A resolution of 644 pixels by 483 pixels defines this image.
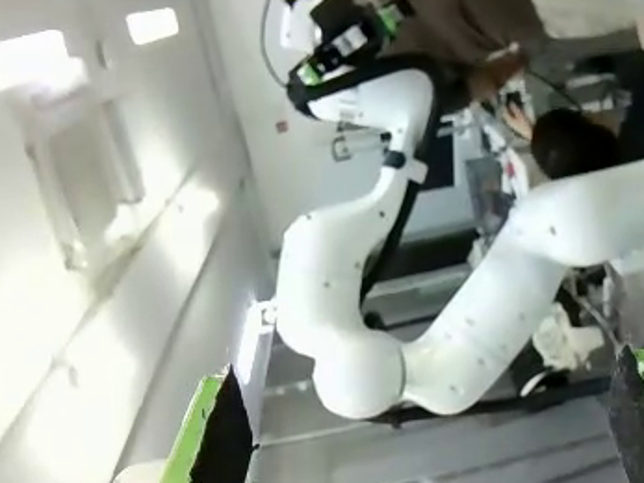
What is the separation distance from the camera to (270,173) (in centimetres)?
642.5

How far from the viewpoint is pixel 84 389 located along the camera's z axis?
268.7cm

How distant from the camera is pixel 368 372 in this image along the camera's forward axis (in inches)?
32.18

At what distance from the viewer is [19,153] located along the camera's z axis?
8.410 ft

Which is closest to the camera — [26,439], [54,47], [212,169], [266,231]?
[26,439]

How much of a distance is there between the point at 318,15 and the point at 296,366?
4436 mm

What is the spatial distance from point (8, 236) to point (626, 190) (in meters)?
2.26

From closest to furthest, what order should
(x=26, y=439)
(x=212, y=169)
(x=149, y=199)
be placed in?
(x=26, y=439), (x=149, y=199), (x=212, y=169)

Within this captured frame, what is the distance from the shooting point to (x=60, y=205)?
275.9 centimetres

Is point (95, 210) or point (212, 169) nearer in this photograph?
point (95, 210)

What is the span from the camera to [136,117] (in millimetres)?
3908

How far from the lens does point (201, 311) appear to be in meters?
4.32

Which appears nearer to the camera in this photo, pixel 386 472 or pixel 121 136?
pixel 121 136

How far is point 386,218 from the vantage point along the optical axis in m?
0.89

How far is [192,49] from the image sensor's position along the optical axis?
5.33 m

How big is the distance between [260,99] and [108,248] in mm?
3297

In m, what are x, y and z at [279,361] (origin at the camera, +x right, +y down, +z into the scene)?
(-0.332, 0.903, 5.087)

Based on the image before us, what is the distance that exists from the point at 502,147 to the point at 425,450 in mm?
2396

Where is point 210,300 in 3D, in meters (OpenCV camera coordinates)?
(-0.754, 0.395, 4.532)

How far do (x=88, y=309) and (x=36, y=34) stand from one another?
1.26 meters

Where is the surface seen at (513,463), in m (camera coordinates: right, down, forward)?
(1.173, 1.417, 4.019)

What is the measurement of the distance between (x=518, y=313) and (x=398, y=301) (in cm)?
479.6

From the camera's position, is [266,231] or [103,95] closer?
[103,95]
